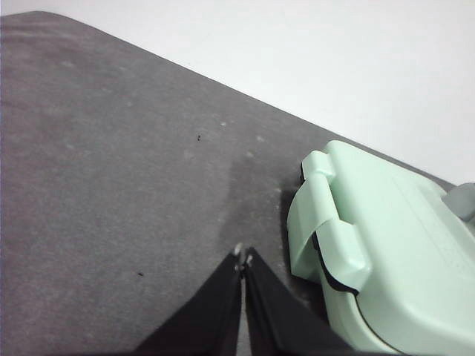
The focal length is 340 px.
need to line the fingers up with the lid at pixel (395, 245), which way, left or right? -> right
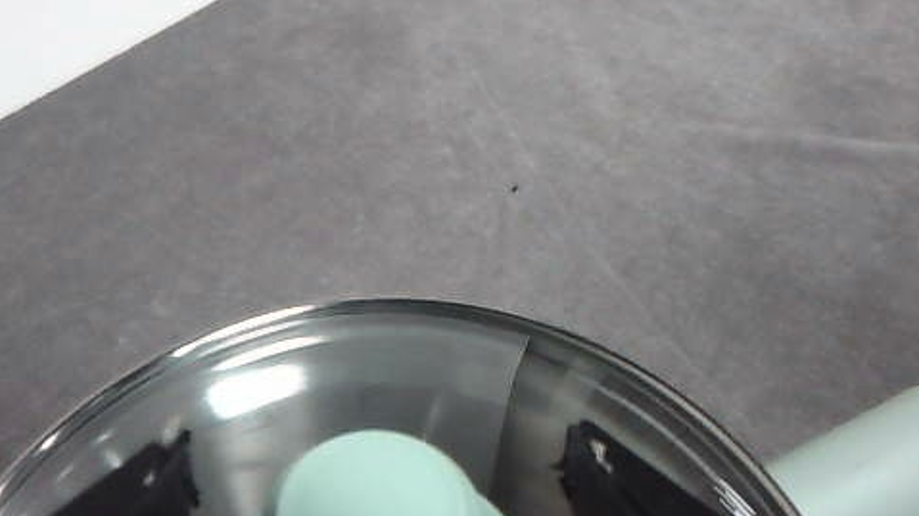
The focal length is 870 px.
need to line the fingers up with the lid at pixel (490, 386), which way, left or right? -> right
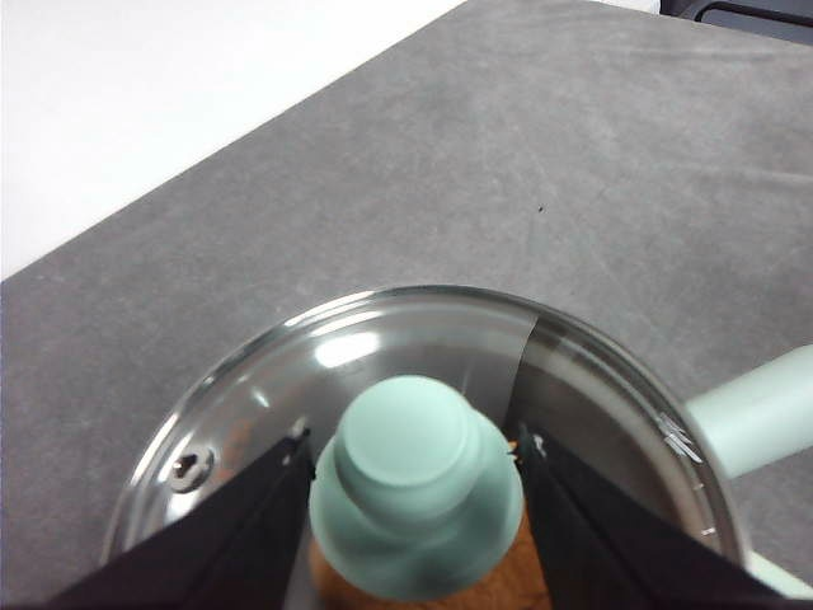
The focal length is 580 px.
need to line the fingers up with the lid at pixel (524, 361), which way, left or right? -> right
